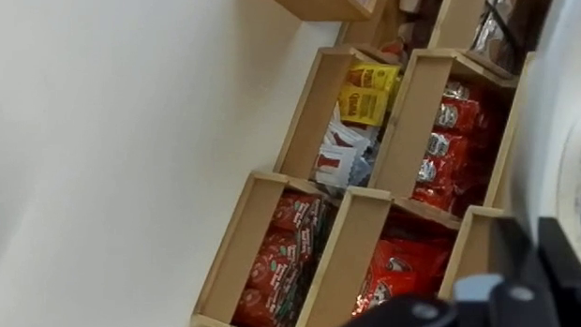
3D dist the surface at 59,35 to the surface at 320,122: 27 centimetres
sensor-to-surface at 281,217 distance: 69 centimetres
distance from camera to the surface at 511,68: 76 centimetres
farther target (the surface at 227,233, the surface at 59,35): The surface at 227,233
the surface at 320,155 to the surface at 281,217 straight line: 8 centimetres
